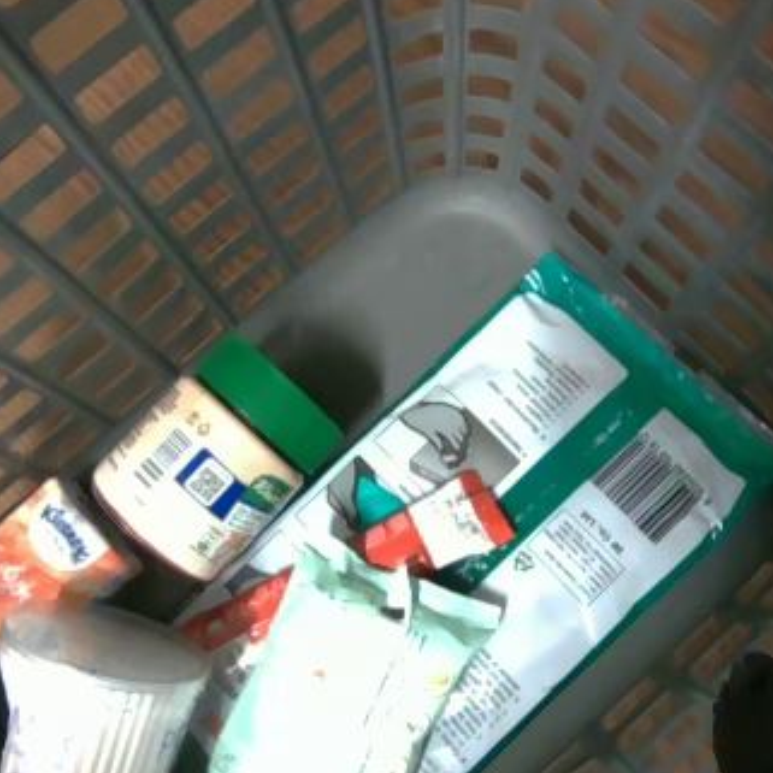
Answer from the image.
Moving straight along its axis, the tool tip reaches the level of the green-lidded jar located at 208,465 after 19 cm.
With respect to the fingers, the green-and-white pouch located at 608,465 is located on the right.
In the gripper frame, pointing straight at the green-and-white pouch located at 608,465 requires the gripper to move down.
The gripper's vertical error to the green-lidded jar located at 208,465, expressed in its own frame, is 7 cm down.
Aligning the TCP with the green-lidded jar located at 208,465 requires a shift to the left.
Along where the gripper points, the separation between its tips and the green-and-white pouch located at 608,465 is 21 cm.
